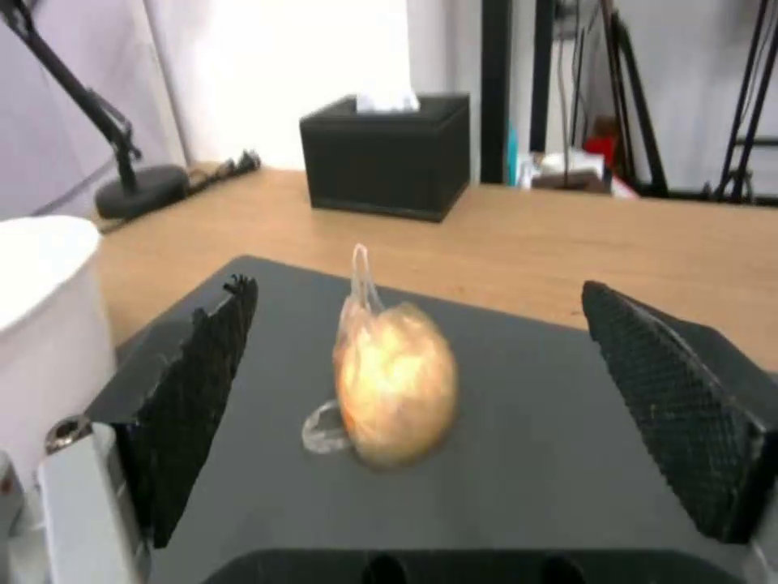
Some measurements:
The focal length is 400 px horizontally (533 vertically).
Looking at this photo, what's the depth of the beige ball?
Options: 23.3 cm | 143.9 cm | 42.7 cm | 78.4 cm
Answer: 23.3 cm
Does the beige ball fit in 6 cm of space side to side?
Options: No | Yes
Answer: No
